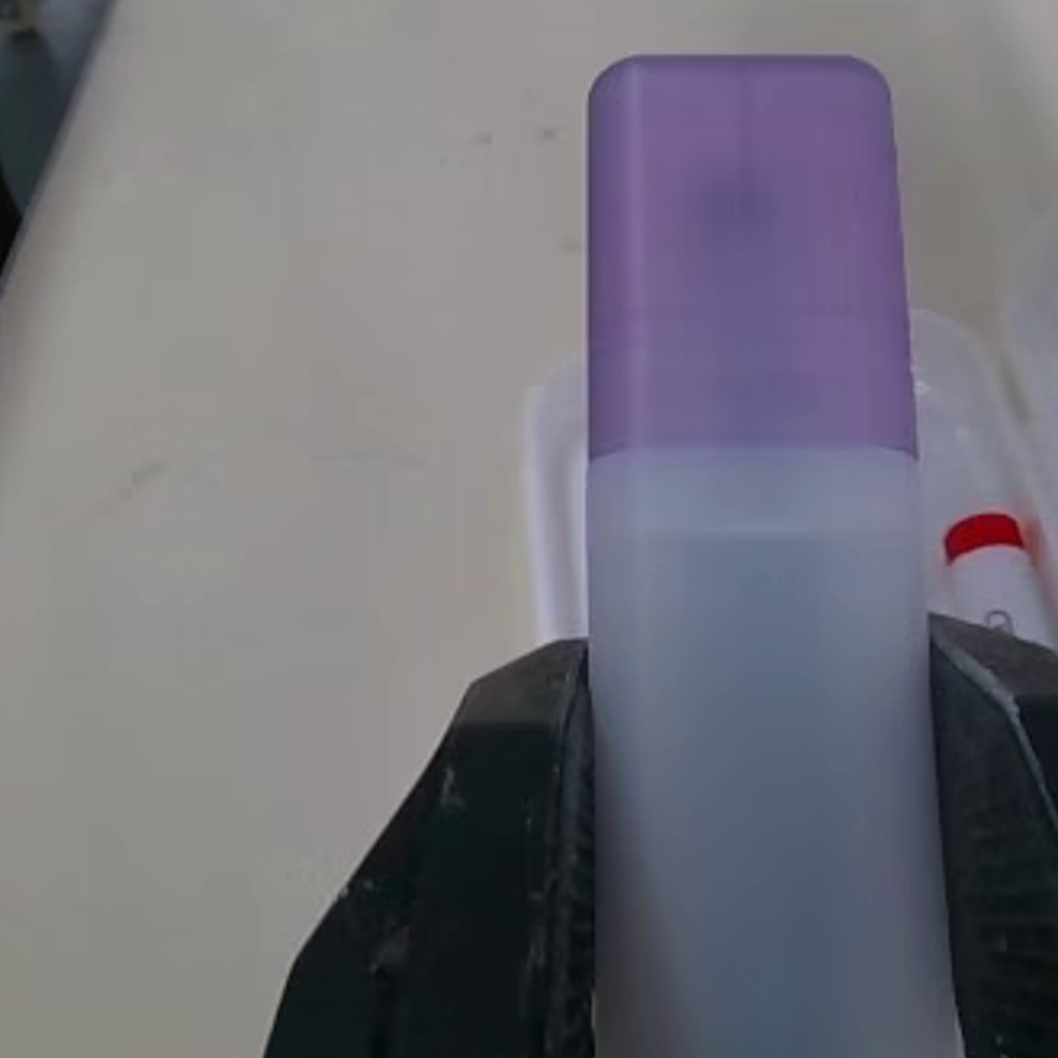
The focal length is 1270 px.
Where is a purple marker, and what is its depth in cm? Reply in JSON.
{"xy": [779, 1046], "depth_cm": 8.2}
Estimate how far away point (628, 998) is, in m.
0.083
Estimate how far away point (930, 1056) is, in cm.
8.4
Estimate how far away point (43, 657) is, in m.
0.221
